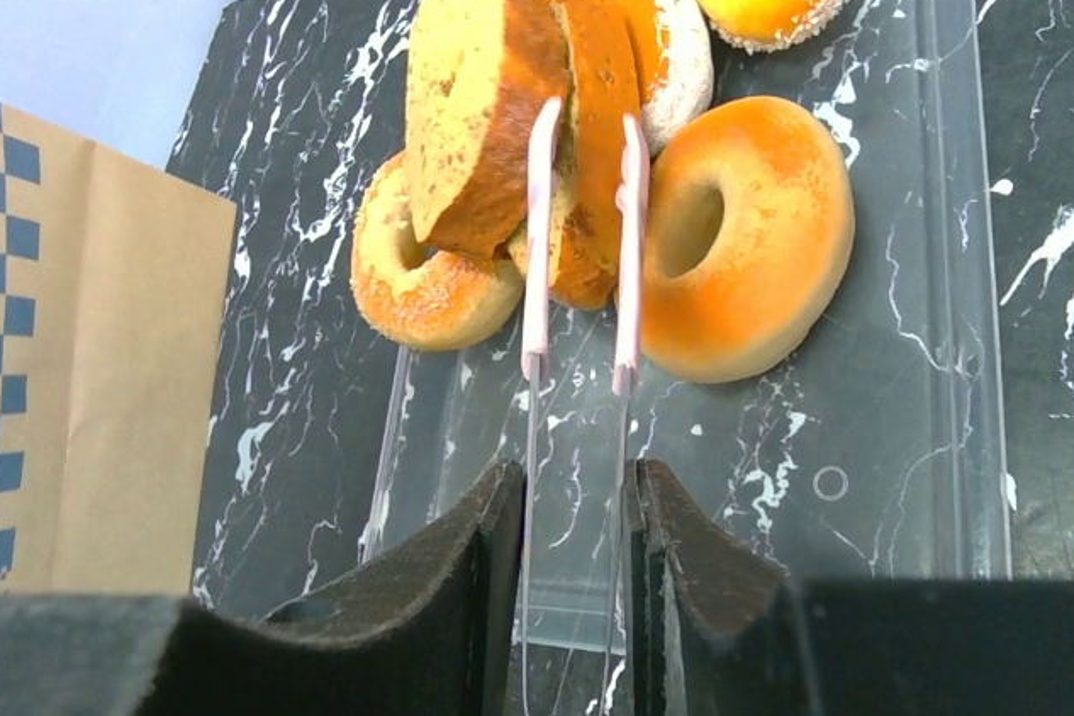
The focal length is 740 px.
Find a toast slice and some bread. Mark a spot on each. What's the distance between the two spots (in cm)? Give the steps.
Toast slice: at (591, 17), depth ≈ 24.6 cm
Bread: at (750, 199), depth ≈ 22.8 cm
Difference across the image ≈ 8.3 cm
Depth difference = 24.6 − 22.8 = 1.8 cm
Distance = √(difference across the image² + depth difference²) = √(8.3² + 1.8²) = 8.5 cm
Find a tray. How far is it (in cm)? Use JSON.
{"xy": [837, 457], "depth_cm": 23.5}
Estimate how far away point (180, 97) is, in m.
0.622
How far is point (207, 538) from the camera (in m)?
0.421
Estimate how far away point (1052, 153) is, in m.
0.223
